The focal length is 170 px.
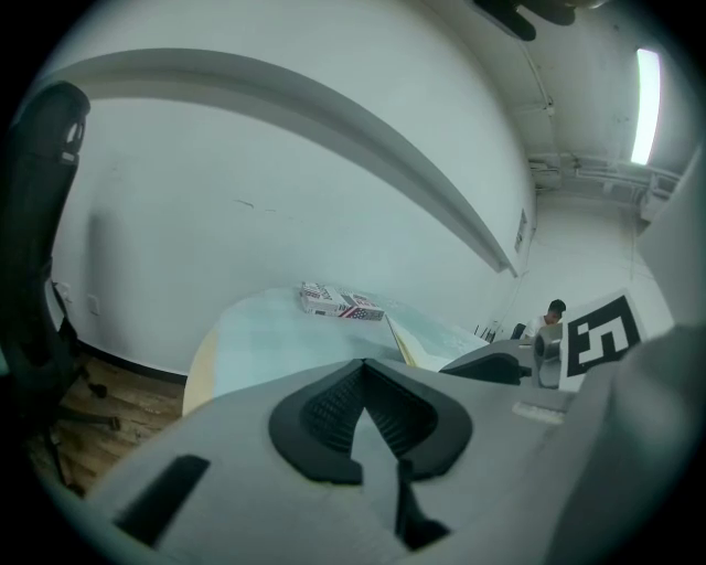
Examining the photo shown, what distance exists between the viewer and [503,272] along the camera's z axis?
1813mm

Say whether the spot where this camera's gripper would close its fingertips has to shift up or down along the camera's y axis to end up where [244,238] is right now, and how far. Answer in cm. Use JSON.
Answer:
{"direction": "up", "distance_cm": 22.2}

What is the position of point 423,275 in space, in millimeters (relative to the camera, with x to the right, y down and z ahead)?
(469, -39, 1101)

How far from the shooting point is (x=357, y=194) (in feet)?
2.435

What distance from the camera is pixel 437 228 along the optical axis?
1.047 meters

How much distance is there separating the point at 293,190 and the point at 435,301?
123.0 cm

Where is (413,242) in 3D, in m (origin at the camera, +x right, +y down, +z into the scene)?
(0.356, -0.238, 0.976)

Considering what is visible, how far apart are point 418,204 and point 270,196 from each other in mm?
808

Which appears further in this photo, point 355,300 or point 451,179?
point 451,179

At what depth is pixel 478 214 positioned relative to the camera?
978 mm

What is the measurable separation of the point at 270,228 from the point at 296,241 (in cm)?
11.7

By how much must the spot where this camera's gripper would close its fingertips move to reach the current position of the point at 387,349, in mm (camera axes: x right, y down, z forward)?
(68, 107, 258)

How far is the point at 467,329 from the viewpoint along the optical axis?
1.760 m

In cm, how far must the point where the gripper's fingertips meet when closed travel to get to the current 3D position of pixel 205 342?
24.2

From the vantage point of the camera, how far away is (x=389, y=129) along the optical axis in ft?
1.841

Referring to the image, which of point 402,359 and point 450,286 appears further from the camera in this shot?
point 450,286

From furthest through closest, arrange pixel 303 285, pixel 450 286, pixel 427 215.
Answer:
pixel 450 286 > pixel 427 215 > pixel 303 285

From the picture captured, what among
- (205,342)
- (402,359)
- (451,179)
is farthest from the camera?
(451,179)

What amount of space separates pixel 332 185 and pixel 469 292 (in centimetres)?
162.7

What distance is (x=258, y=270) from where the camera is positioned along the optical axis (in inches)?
25.28

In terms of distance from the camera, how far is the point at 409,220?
3.017ft

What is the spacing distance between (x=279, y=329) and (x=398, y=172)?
3.065 ft

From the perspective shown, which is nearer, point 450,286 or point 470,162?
point 470,162

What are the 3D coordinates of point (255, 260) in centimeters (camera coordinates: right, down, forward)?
(-41.4, -8.3, 62.7)

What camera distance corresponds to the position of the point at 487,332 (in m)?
2.022

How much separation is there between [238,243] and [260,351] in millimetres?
544

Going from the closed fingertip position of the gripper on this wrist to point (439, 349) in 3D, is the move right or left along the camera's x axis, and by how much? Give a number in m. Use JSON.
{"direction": "right", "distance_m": 0.247}
